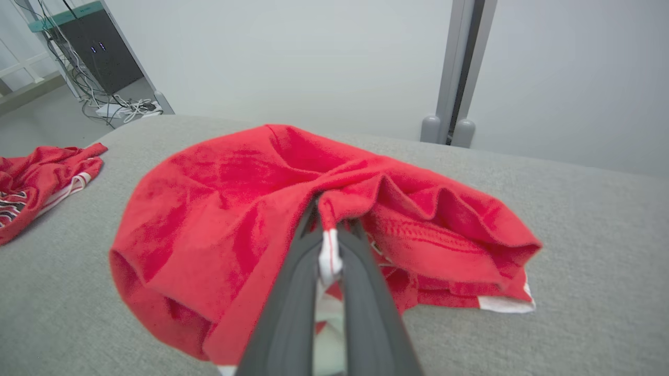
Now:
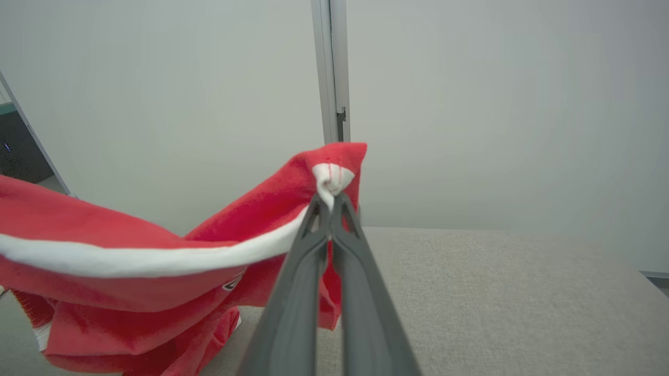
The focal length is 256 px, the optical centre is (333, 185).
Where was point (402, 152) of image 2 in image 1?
[568, 52]
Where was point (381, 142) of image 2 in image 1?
[539, 33]
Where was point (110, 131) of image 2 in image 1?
[186, 15]
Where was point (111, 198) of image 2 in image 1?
[192, 96]
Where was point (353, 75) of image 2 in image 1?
out of view
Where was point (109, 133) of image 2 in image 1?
[185, 18]
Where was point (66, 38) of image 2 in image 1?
out of view
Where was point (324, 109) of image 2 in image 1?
out of view
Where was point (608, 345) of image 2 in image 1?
out of view
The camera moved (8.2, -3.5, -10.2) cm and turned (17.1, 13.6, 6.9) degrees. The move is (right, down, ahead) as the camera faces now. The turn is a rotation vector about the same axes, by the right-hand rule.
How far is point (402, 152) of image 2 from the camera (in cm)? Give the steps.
Same point in image 1: (568, 52)
Lens distortion: too large to triangulate
Depth by eye ≈ 61.6 cm
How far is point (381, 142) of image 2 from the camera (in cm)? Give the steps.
Same point in image 1: (539, 33)
Lens distortion: too large to triangulate
Depth by eye ≈ 61.1 cm
